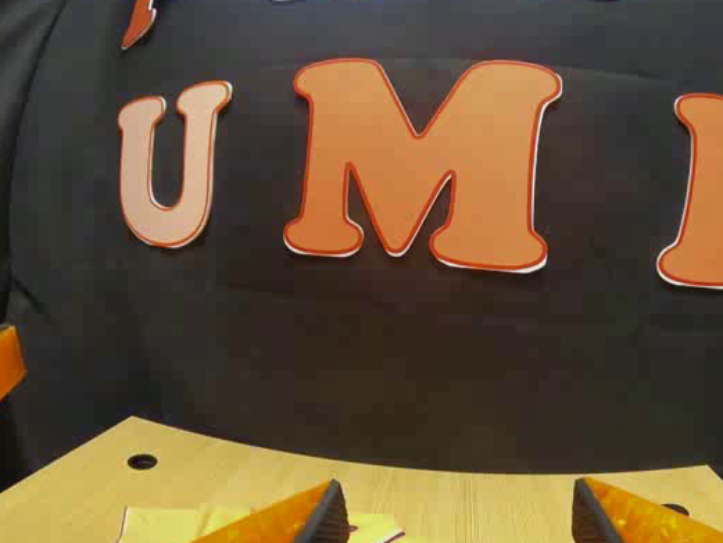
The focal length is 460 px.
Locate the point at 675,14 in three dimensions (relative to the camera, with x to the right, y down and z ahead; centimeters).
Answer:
(41.2, -43.2, 41.3)

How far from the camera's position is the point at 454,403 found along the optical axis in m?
0.599

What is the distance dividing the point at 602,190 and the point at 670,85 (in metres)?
0.205

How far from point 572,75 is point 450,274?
339mm

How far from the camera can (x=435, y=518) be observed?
0.491m

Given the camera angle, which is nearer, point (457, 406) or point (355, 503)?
point (355, 503)

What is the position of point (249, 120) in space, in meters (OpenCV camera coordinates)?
(-0.171, -0.246, 0.603)

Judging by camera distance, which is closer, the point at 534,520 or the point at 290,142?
the point at 534,520

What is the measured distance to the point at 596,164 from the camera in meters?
0.487

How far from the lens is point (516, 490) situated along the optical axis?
1.775 feet

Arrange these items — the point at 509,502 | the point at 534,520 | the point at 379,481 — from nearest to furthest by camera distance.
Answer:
the point at 534,520 → the point at 509,502 → the point at 379,481

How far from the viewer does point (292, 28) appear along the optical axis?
56.4cm

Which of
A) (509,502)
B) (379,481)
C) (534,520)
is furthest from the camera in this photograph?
(379,481)

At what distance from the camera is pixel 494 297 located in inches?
21.81

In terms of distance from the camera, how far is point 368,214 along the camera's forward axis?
0.573m

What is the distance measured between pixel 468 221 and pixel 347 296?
7.80 inches

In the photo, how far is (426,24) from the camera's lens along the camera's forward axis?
1.680 feet

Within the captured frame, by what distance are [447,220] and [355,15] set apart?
1.179 feet

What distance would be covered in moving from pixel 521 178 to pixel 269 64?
0.403m

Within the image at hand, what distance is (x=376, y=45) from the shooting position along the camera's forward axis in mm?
535

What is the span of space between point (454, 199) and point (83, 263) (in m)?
0.684

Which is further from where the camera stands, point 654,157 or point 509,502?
point 509,502

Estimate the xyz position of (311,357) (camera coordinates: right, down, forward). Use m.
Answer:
(-0.076, 0.141, 0.643)
